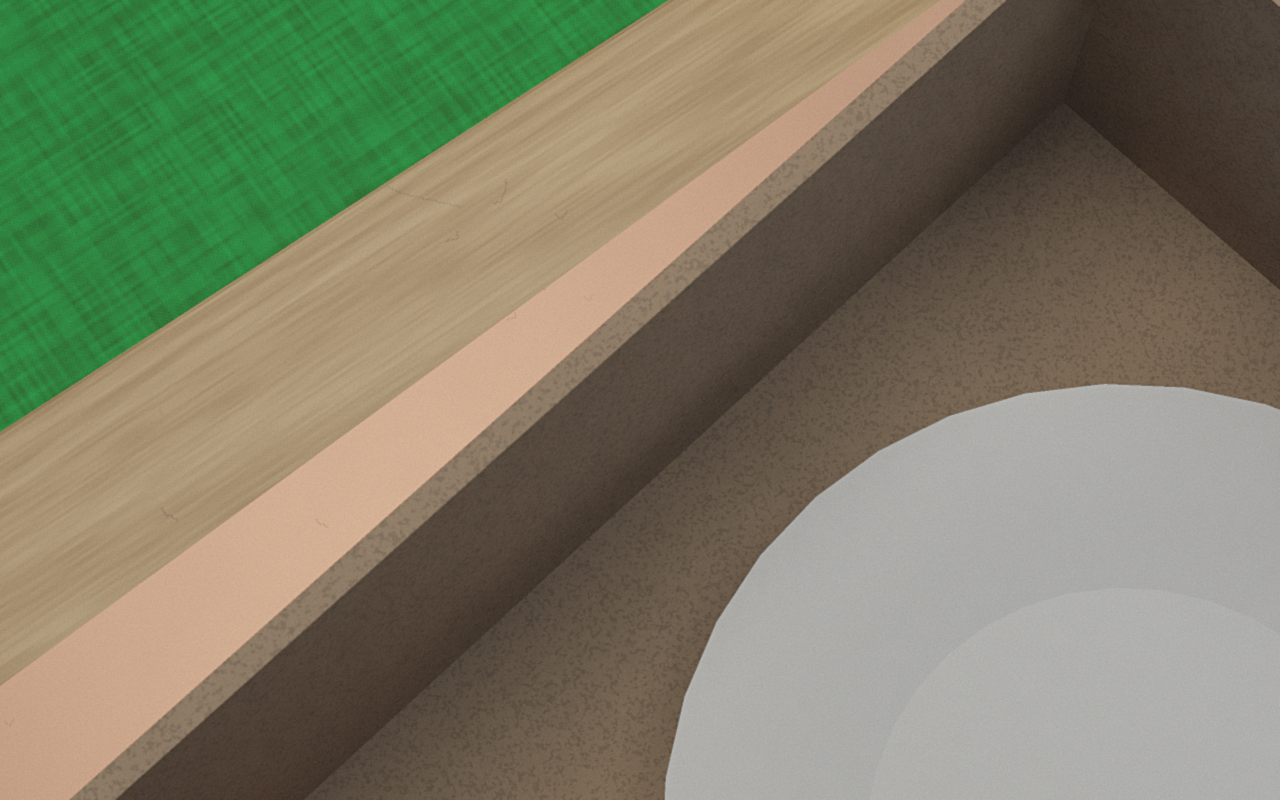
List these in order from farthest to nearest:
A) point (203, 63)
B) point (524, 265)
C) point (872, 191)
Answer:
1. point (203, 63)
2. point (524, 265)
3. point (872, 191)

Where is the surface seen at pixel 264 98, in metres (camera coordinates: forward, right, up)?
(1.421, -0.233, 0.187)

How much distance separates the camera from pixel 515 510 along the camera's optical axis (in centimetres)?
56.6

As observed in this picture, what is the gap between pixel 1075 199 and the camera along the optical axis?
26.36 inches

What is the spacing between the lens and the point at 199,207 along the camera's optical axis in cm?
139.7

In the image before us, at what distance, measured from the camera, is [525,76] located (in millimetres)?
1421

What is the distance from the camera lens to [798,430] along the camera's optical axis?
2.125 ft

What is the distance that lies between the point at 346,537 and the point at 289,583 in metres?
0.020

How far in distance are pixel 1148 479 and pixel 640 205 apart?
168 mm

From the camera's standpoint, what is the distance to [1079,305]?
0.658m

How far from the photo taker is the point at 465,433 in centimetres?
65.3

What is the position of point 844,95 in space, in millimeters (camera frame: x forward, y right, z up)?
(686, 61, 91)

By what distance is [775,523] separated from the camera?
638 mm

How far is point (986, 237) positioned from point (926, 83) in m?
0.113

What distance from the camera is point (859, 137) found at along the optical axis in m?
0.553

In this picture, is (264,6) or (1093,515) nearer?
(1093,515)

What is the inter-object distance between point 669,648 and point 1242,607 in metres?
0.156

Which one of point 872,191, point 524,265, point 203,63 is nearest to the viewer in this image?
point 872,191

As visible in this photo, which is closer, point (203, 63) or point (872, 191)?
point (872, 191)

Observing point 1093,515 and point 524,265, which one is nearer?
point 1093,515

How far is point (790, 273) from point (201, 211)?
861 millimetres

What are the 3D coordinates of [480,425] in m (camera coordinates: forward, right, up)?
(0.654, -0.046, -0.007)

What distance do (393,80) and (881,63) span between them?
773mm
